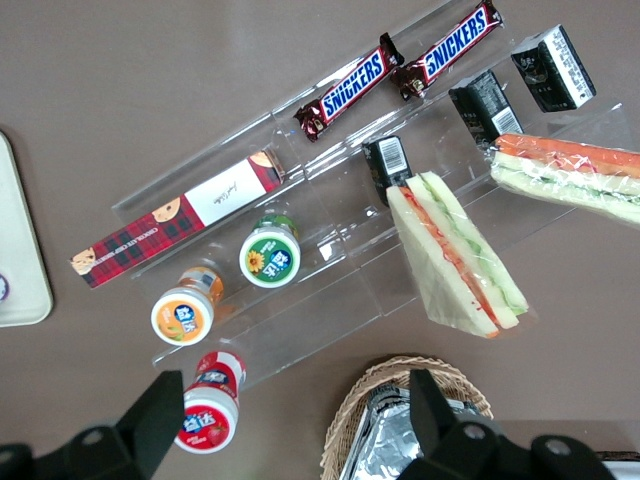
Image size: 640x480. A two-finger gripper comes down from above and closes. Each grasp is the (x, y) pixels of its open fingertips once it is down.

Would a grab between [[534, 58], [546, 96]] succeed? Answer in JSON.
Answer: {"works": false, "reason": "too_narrow"}

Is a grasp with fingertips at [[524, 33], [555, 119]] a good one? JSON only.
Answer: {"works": true}

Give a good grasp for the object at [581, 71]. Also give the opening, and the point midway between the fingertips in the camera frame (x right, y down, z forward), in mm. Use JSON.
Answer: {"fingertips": [[542, 25], [553, 119]], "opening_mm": 89, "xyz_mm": [219, -164, 375]}

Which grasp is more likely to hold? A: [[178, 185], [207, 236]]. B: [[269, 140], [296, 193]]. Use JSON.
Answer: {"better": "A", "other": "off_balance"}

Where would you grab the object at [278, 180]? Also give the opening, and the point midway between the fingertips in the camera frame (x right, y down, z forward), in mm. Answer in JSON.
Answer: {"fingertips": [[167, 196], [196, 238]], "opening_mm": 55, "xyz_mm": [-157, -25, 426]}

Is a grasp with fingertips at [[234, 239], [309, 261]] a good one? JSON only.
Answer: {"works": true}

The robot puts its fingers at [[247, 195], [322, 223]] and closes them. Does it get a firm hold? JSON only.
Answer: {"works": false, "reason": "misses"}

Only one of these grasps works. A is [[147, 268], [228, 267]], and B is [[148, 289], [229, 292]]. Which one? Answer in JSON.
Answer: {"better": "B", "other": "slips"}

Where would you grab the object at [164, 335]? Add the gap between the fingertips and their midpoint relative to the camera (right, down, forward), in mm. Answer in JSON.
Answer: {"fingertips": [[155, 286], [223, 328]], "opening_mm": 79, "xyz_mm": [-136, 68, 389]}

